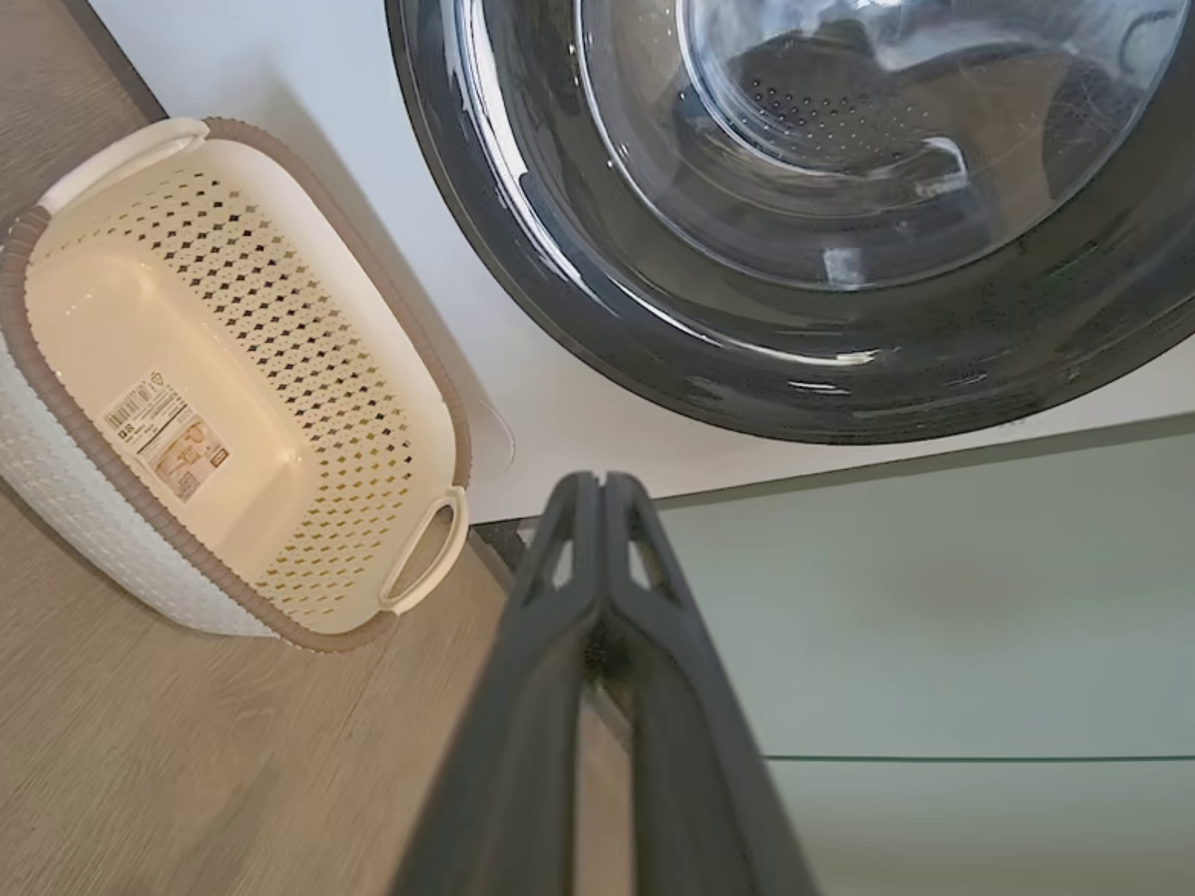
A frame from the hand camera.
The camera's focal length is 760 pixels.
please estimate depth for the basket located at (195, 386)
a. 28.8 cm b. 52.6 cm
b
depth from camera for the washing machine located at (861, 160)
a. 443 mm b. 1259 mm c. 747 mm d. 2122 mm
a
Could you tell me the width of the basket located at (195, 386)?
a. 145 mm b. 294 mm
b
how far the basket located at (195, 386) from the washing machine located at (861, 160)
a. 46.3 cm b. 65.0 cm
a
